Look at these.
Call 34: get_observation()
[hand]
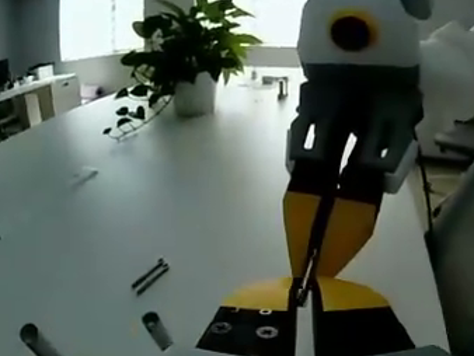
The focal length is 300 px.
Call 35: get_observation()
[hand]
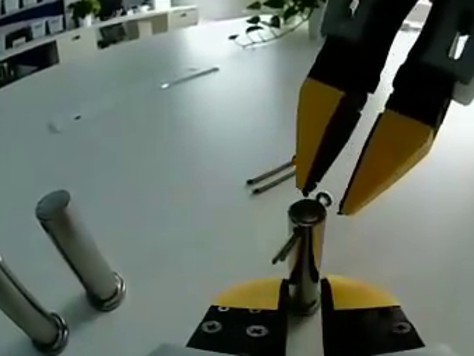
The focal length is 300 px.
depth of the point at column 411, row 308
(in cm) 12.2
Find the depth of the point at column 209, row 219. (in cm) 19.5
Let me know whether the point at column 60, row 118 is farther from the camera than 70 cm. no
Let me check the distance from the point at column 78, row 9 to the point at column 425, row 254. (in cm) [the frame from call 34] 435.4
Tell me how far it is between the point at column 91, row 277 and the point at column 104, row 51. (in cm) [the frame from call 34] 361.9
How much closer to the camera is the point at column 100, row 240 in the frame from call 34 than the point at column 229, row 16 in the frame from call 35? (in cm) 285.2
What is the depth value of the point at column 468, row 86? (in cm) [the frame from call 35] 8.1
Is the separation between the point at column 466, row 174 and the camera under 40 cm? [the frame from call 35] yes
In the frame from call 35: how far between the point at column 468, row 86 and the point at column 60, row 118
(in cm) 45.5
